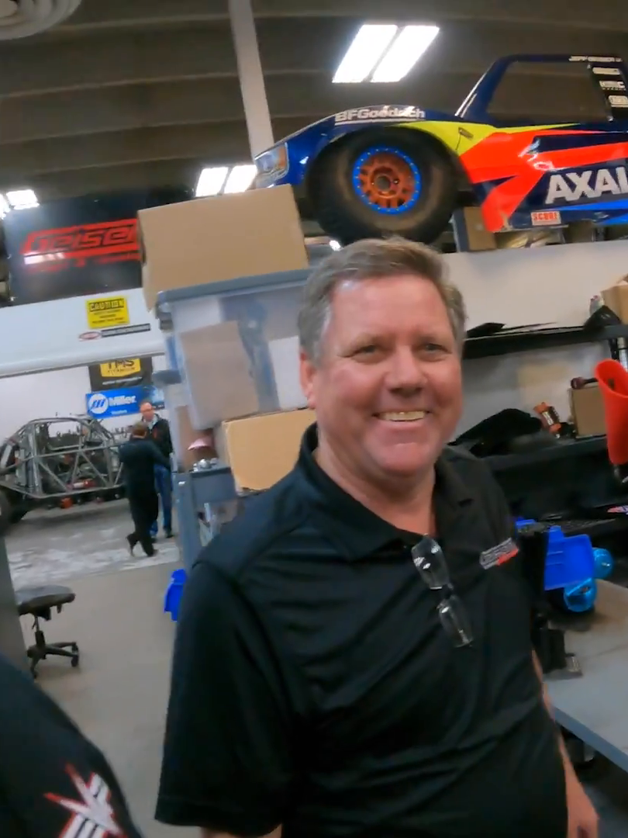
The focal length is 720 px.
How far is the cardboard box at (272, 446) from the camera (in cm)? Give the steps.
Edge pixels: (222, 423), (312, 423)
Actual span: about 32.5 cm
Span in pixels = 312 - 222 = 90 px
Distance from the camera = focal length * actual span / span in pixels = 720 * 32.5 / 90 = 260.0 cm
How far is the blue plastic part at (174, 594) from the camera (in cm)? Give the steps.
Edge pixels: (182, 568), (171, 620)
Actual span: about 26.3 cm
Span in pixels = sqrt((182 - 171)^2 + (620 - 568)^2) = 53 px
Distance from the camera = focal length * actual span / span in pixels = 720 * 26.3 / 53 = 357.3 cm
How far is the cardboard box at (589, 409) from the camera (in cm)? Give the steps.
Edge pixels: (586, 384), (591, 436)
Actual span: about 29.2 cm
Span in pixels = sqrt((591 - 586)^2 + (436 - 384)^2) = 52 px
Distance from the camera = focal length * actual span / span in pixels = 720 * 29.2 / 52 = 404.3 cm
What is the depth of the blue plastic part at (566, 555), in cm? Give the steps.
Edge pixels: (557, 526), (557, 589)
Actual span: about 20.4 cm
Span in pixels = 589 - 526 = 63 px
Distance from the camera = focal length * actual span / span in pixels = 720 * 20.4 / 63 = 233.1 cm
